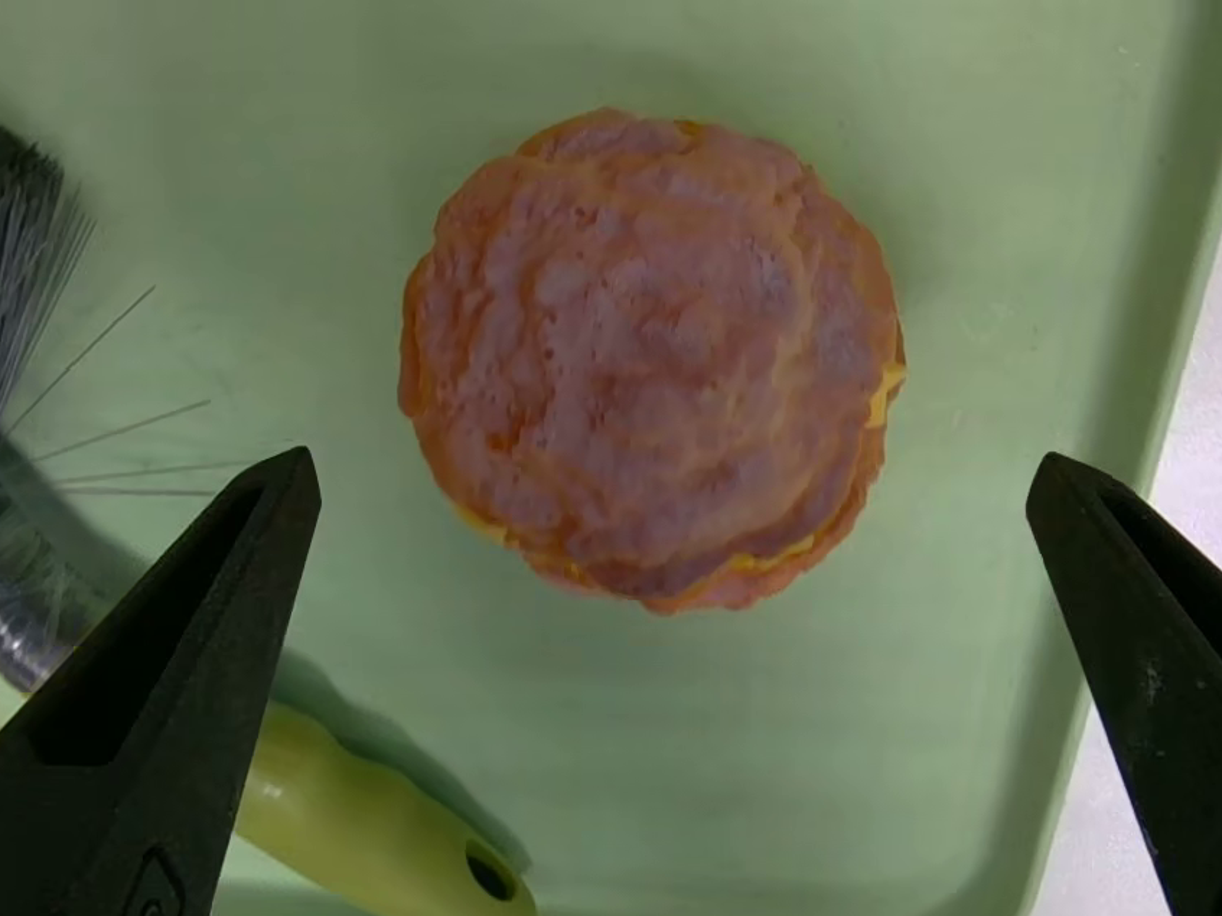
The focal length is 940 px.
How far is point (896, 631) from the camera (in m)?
0.184
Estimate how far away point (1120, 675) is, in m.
0.097
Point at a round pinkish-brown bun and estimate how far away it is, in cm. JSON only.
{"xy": [655, 370], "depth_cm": 10.8}
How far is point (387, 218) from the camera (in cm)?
16.1
